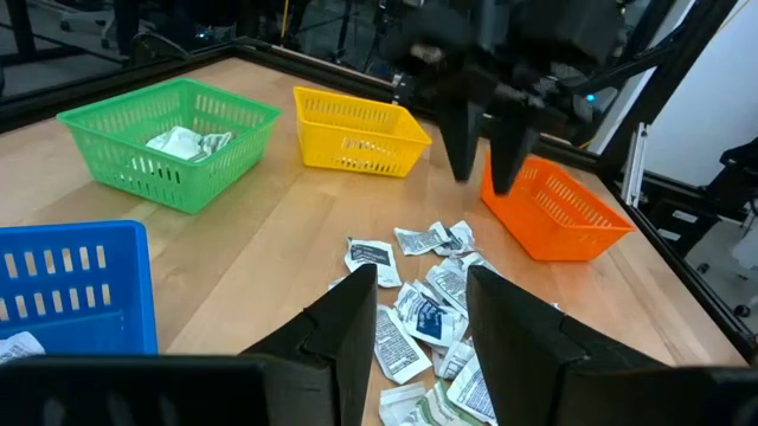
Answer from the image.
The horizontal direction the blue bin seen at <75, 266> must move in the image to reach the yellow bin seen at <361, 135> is right.
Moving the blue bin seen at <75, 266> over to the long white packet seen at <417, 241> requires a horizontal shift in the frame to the right.
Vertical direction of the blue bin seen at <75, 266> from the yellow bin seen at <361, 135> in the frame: down
